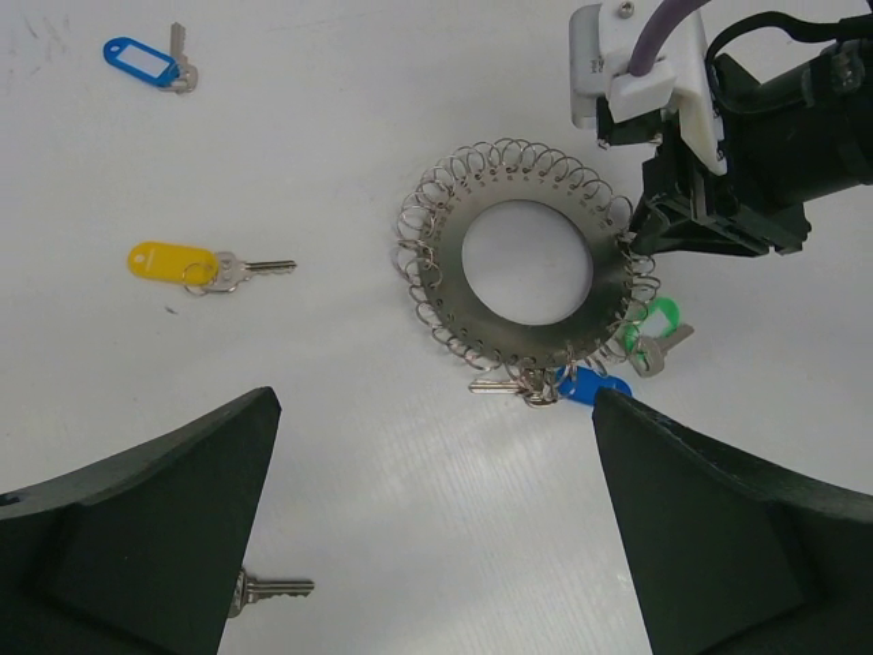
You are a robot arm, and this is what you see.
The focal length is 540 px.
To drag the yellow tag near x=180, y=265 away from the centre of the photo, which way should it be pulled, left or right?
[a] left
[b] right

a

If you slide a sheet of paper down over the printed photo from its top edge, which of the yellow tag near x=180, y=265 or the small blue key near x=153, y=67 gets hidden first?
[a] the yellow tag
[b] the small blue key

b

